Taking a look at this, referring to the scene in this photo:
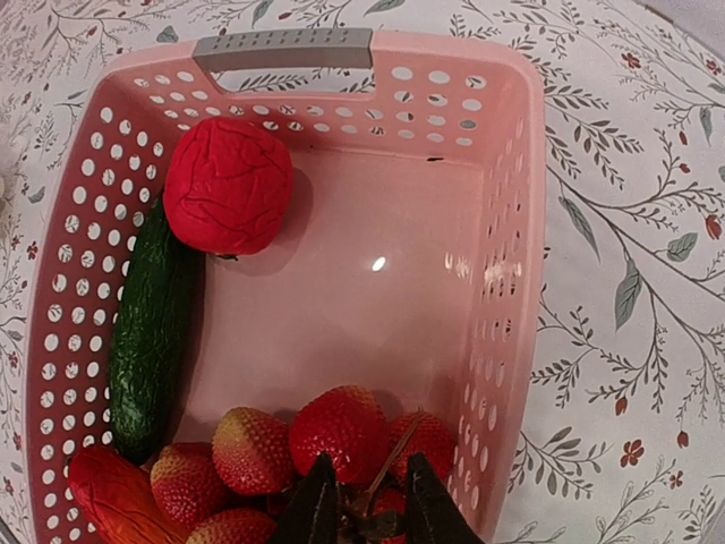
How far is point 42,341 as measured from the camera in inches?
5.43

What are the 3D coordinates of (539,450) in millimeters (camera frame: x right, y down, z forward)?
(92, 95, 174)

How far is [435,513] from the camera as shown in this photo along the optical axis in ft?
0.209

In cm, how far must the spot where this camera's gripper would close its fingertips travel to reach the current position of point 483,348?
7.6

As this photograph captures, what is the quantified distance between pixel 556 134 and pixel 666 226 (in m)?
0.088

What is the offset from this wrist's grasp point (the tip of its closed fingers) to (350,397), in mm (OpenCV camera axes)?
(-6, -7, 38)

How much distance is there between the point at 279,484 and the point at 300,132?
0.170 meters

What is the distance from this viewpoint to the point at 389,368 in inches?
7.40

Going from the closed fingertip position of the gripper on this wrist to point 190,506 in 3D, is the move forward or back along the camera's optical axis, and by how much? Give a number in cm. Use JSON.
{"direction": "forward", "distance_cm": 3.2}

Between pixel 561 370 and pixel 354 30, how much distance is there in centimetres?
18.7

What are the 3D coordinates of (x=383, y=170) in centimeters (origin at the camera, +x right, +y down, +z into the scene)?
(1.1, -5.3, 20.5)

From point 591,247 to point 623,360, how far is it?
65 mm

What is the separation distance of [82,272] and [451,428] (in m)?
0.203

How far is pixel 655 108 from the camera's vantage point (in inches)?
7.57

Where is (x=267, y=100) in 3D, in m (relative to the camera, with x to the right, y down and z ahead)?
(-0.046, -0.081, 0.170)

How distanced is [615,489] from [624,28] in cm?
31.2

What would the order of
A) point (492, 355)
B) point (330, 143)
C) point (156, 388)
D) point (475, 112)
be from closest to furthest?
point (492, 355)
point (475, 112)
point (156, 388)
point (330, 143)

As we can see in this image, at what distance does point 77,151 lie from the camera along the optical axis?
14.6 centimetres

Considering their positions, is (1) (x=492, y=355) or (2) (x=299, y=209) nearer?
(1) (x=492, y=355)

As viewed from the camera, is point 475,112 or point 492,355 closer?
point 492,355

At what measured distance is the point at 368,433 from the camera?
0.404 ft

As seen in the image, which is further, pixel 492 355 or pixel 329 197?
pixel 329 197

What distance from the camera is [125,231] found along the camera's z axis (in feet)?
0.621

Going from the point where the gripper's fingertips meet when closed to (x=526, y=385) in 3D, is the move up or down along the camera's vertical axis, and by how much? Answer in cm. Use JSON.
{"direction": "up", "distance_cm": 1.8}

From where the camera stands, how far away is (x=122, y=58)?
14.8cm

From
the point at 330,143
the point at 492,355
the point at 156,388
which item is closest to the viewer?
the point at 492,355

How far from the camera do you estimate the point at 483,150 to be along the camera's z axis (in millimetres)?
181
